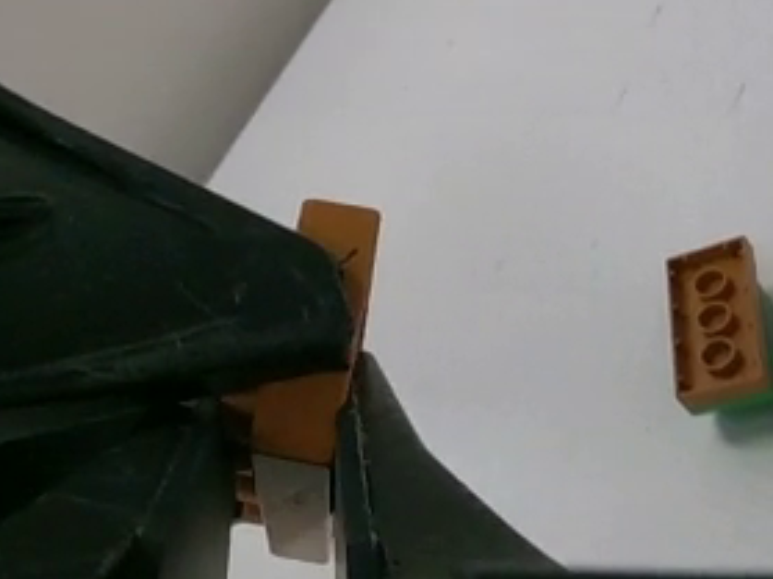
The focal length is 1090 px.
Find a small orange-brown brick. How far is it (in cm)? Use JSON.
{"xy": [718, 328], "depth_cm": 39.1}
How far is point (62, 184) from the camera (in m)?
0.121
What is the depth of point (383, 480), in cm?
9.8
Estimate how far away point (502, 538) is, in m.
0.085
